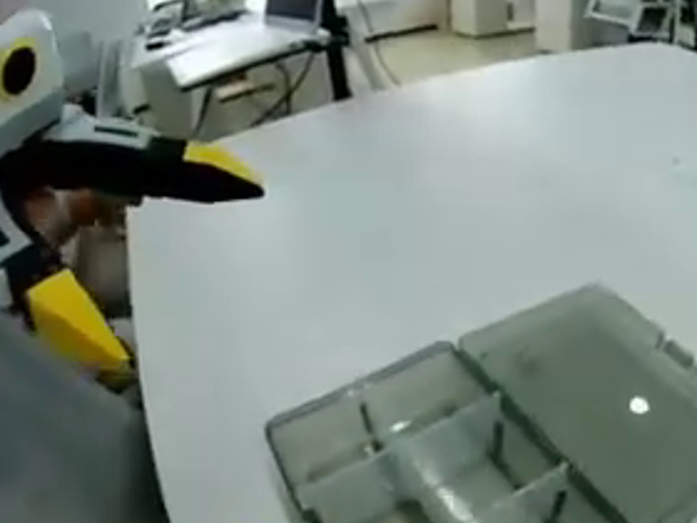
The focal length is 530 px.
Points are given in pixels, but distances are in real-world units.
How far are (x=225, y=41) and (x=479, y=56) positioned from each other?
3290 millimetres

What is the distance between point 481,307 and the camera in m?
0.381

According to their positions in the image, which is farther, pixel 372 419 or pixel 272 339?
pixel 272 339

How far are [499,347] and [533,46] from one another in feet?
14.177

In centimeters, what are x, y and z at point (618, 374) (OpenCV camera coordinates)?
(15.4, 6.5, 26.9)

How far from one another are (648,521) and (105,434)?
0.330 meters

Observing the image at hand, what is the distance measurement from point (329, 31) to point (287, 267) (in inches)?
24.99

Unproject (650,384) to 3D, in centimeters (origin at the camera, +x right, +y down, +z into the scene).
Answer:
(17.0, 6.9, 25.7)

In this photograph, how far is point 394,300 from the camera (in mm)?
407

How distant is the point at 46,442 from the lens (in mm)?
267

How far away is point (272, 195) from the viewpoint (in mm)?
606

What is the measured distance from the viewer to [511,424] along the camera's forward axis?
253 millimetres

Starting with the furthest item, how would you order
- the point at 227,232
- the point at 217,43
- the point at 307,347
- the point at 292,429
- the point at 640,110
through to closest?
1. the point at 217,43
2. the point at 640,110
3. the point at 227,232
4. the point at 307,347
5. the point at 292,429

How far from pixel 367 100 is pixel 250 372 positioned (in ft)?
1.952

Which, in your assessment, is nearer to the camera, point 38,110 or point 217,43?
point 38,110

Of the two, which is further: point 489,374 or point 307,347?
point 307,347

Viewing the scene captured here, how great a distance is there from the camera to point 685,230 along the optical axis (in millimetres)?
411

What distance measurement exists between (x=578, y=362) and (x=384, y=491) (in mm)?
136

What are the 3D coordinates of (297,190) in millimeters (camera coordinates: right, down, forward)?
(-60, -81, 601)

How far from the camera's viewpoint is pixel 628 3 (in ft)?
9.196

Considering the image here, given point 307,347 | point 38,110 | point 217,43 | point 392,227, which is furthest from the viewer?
point 217,43

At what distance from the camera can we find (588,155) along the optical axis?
560mm

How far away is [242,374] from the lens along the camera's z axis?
14.67 inches
